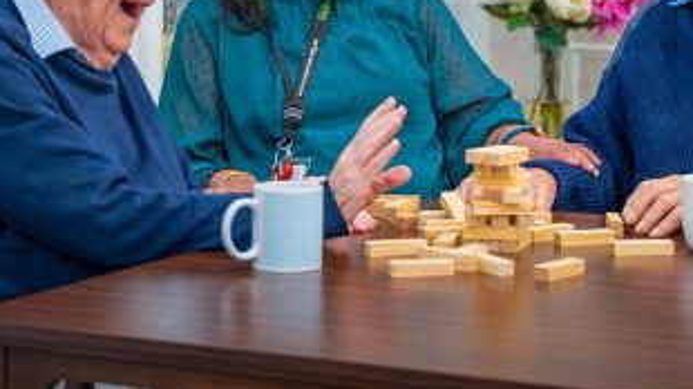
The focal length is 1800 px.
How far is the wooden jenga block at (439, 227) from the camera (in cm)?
213.9
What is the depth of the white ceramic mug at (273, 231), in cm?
191.6
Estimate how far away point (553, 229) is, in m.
2.172
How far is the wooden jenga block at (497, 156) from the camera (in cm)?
204.5
